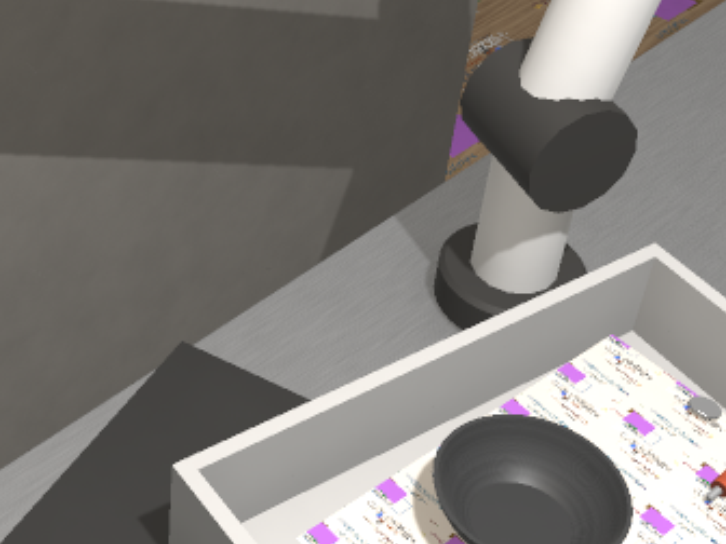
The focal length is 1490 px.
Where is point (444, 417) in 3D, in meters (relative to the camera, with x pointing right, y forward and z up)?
(0.054, 1.015, -0.098)

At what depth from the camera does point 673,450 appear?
3.196 ft

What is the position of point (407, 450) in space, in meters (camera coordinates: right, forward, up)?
(0.029, 0.997, -0.118)

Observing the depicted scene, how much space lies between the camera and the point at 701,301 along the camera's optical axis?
3.417ft

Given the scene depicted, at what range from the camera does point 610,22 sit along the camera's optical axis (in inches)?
37.04

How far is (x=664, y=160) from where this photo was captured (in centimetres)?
127.8

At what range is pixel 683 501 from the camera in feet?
3.090

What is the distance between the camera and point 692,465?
967 millimetres

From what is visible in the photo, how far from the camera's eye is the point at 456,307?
1083 millimetres

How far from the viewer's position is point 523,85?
3.239ft

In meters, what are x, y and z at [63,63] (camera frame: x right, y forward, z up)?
(-0.266, 1.300, 0.186)

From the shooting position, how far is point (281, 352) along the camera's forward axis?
1.056m
